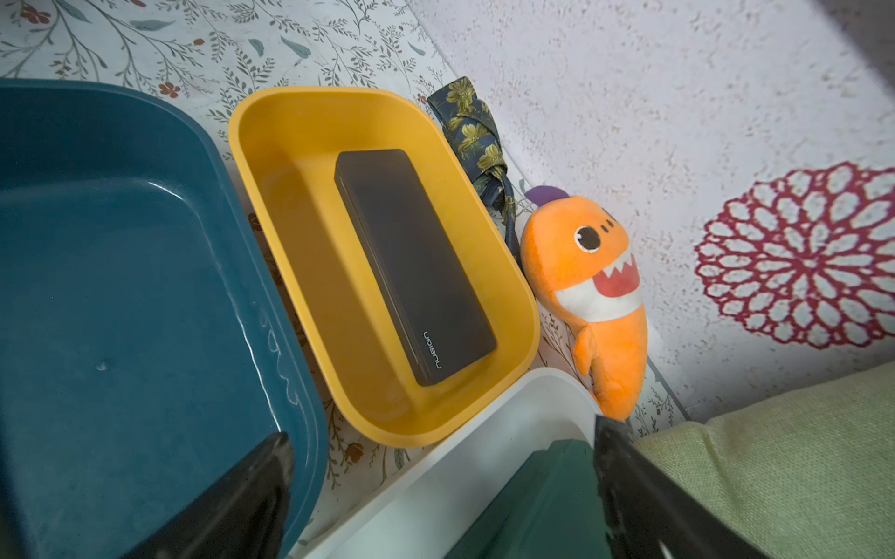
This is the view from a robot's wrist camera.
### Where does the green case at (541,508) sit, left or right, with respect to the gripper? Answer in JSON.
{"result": "right"}

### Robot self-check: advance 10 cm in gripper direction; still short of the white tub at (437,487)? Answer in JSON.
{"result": false}

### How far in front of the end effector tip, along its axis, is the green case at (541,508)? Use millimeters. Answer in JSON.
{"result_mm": 55}

